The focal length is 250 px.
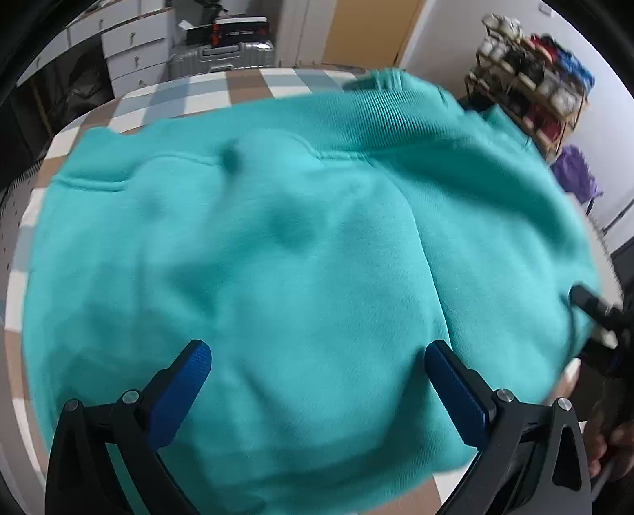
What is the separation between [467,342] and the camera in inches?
4.07

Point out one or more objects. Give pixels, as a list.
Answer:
- checked table (203, 95)

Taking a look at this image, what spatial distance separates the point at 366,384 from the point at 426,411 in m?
0.033

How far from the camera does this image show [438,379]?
89 millimetres

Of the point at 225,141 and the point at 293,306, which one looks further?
the point at 225,141

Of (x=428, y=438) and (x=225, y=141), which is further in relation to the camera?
(x=225, y=141)

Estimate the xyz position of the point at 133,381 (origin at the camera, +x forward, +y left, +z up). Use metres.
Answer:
(0.077, 0.079, -0.052)

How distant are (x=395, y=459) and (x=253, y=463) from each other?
60 millimetres

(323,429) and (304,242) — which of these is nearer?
(323,429)

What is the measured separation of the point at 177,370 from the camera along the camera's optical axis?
0.071 m

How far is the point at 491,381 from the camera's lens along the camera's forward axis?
0.309 feet

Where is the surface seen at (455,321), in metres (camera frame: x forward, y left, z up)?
(0.107, -0.068, -0.030)

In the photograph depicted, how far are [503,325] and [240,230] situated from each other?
0.472ft

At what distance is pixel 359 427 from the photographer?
0.083 m

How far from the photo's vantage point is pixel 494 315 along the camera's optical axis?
0.109 m

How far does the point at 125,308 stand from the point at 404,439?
5.34 inches

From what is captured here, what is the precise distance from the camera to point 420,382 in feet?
0.308

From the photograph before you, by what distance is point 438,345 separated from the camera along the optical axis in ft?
0.305
